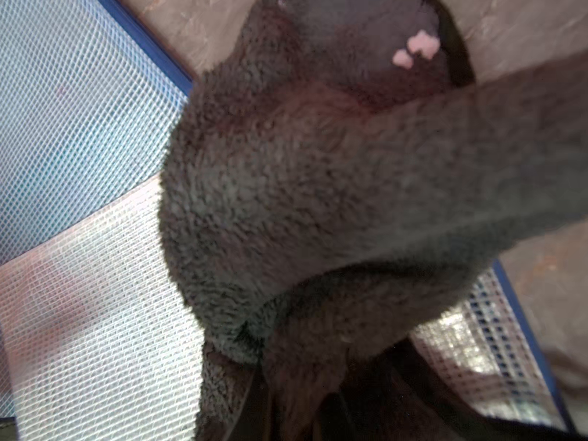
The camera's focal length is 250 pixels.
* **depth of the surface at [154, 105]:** 0.113m
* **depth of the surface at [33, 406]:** 0.141m
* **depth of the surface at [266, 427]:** 0.061m
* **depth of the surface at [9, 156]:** 0.137m
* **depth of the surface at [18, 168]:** 0.136m
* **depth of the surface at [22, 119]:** 0.133m
